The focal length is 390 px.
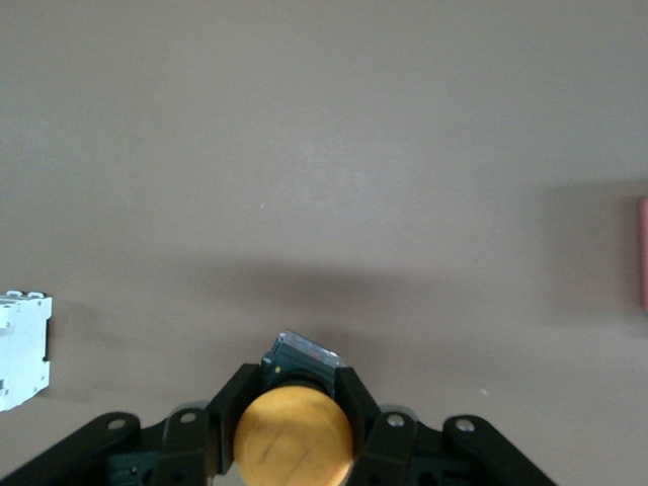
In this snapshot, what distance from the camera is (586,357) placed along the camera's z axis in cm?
30.8

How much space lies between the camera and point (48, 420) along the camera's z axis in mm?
316

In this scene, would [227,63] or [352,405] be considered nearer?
[352,405]

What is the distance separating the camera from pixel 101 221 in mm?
308

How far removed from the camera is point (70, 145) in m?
0.306

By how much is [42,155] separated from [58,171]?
18 millimetres

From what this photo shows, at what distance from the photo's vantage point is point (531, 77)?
29.9cm

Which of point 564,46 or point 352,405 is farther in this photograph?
point 564,46

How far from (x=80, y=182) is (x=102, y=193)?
0.065 ft

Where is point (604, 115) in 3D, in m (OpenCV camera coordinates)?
(0.215, -0.099, 0.299)

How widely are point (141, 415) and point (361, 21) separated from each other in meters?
0.357

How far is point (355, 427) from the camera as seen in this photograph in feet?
0.368

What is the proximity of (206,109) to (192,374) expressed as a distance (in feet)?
0.687

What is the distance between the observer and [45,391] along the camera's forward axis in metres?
0.315

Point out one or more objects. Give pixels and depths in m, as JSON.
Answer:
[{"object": "yellow button", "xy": [293, 437], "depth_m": 0.124}]

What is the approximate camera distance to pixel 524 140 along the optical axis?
11.85 inches

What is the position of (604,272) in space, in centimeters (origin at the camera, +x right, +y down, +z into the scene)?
(21.9, 2.2, 30.5)
